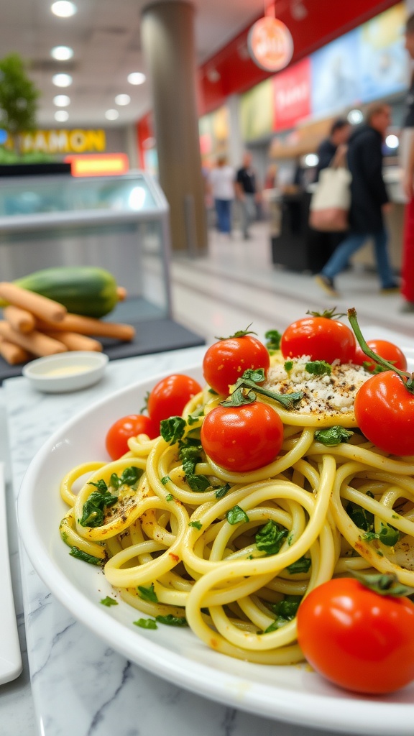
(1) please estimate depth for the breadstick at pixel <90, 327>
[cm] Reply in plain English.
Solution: About 97.9 centimetres from the camera.
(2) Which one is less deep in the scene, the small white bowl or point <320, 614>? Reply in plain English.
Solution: Point <320, 614> is nearer the lens.
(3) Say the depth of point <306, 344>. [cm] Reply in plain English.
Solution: The camera is 58.9 centimetres from point <306, 344>.
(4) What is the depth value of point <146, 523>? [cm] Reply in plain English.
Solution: Looks like 55.4 centimetres.
